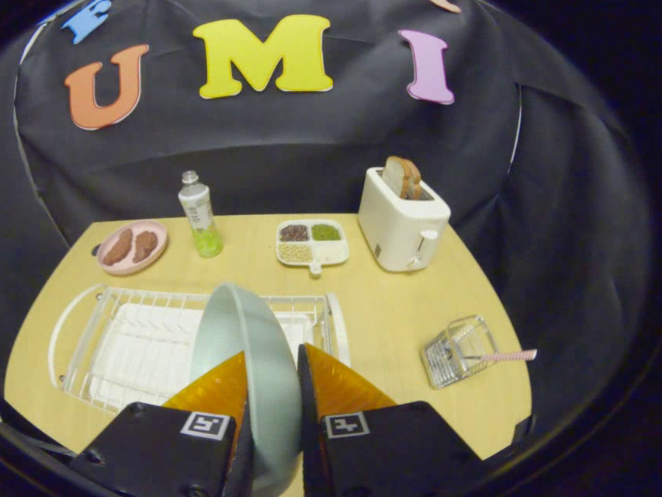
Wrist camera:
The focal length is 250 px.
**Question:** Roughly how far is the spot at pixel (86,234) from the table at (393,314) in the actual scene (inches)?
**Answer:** approx. 36.9in

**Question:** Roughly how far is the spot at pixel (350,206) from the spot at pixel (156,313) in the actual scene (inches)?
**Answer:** approx. 25.4in

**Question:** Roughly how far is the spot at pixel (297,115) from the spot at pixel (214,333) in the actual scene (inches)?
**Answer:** approx. 24.0in

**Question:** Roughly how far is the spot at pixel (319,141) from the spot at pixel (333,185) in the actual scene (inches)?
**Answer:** approx. 6.4in

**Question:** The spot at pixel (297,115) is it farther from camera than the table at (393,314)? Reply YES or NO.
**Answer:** YES

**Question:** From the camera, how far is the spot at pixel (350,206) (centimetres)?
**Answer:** approx. 79.6cm

